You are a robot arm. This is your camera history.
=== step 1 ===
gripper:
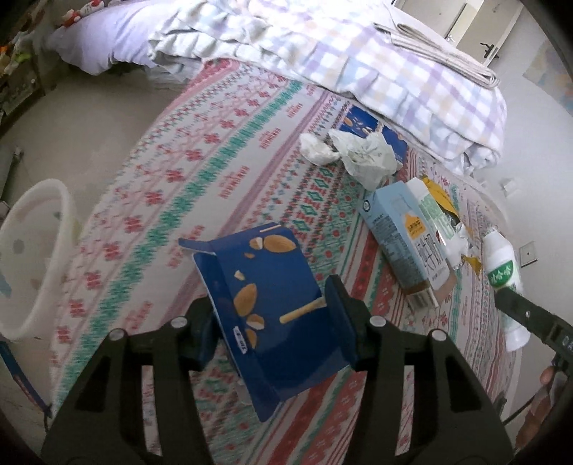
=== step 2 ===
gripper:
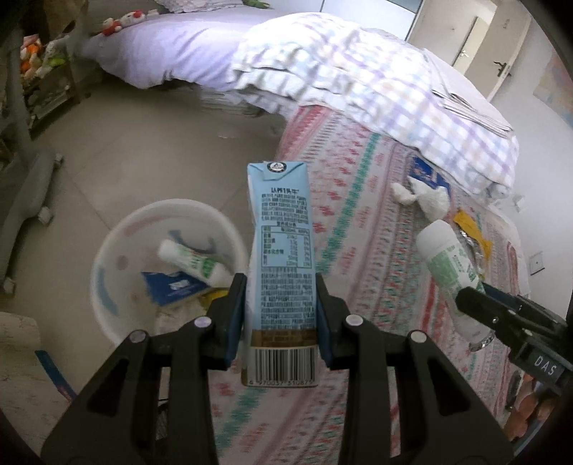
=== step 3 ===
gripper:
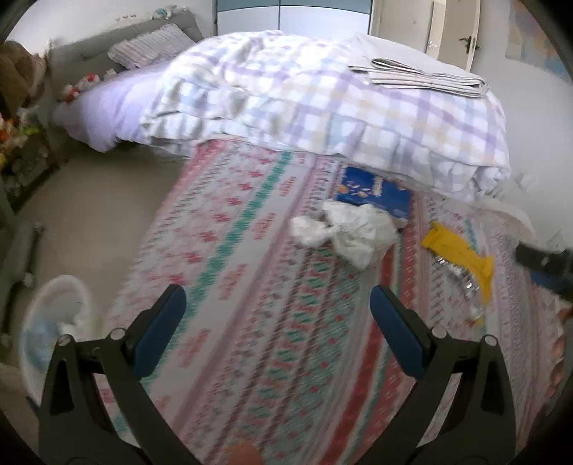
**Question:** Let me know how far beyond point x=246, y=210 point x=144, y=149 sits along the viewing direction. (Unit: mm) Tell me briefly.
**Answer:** That's about 662mm.

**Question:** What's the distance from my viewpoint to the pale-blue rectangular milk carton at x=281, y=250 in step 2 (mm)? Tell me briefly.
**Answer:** The camera is 99mm from the pale-blue rectangular milk carton at x=281, y=250 in step 2.

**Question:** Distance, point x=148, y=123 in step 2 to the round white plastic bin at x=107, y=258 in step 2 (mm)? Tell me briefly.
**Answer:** Roughly 769mm in a straight line.

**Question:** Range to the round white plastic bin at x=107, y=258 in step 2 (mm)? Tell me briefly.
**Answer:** The round white plastic bin at x=107, y=258 in step 2 sits about 202mm away.

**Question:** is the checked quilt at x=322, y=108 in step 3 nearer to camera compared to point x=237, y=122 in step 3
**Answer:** Yep

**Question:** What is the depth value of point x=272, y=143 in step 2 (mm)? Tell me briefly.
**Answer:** 768mm or so.

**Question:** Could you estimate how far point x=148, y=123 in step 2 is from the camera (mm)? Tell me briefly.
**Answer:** 725mm, roughly.

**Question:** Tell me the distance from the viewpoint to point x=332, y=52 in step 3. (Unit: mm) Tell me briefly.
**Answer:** I'd estimate 259mm.

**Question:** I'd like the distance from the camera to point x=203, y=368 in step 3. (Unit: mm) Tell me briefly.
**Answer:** It's 136mm away.

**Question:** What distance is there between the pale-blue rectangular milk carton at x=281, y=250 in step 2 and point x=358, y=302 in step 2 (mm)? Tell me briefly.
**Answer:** It's about 155mm.

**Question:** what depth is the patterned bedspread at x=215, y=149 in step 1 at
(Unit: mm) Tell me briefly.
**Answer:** About 195mm.

